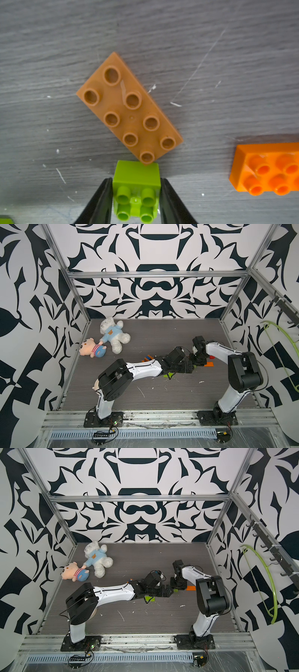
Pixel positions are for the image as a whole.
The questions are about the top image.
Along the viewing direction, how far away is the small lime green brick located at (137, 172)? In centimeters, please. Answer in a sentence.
The depth of the small lime green brick located at (137, 172) is 8.5 centimeters.
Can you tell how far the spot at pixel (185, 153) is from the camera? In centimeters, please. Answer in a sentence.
From the viewpoint of this photo, the spot at pixel (185, 153) is 9.2 centimeters away.
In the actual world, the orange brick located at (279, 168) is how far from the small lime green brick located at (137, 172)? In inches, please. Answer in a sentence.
The segment joining the orange brick located at (279, 168) and the small lime green brick located at (137, 172) has a length of 3.6 inches.
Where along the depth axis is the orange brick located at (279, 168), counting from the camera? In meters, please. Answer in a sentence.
The distance from the camera to the orange brick located at (279, 168) is 0.086 meters.
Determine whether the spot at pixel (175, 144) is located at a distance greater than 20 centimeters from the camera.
No.
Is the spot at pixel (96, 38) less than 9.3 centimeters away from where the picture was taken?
Yes.
